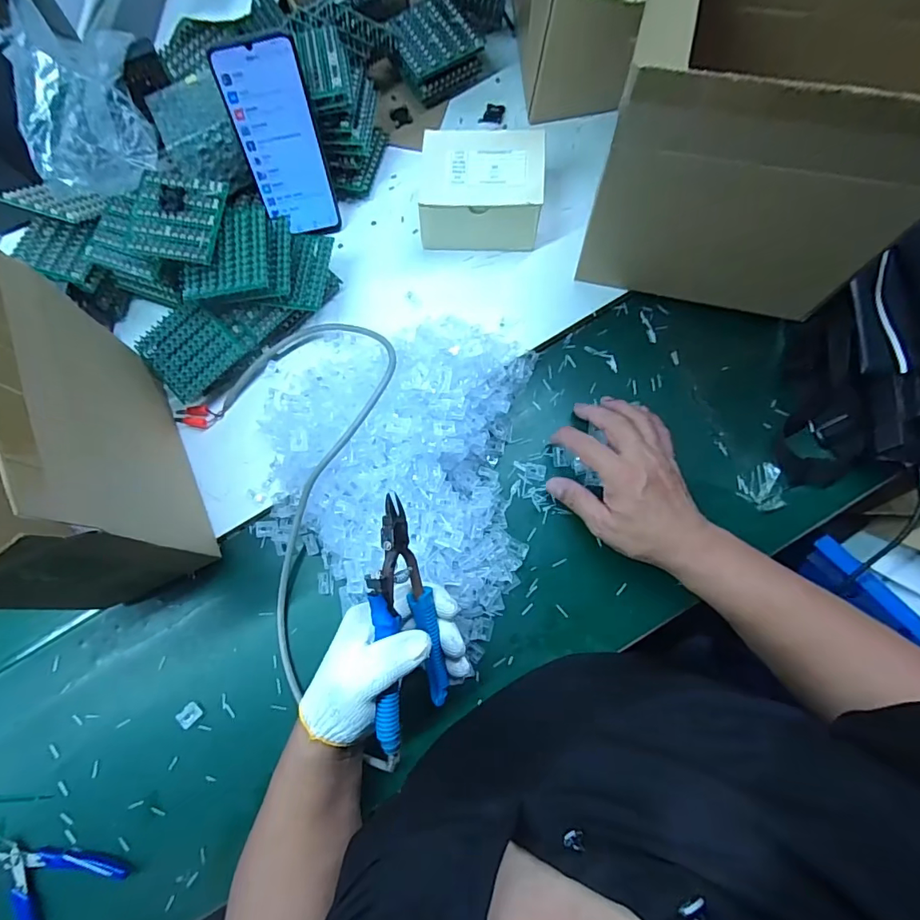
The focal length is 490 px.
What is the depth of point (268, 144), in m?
0.48
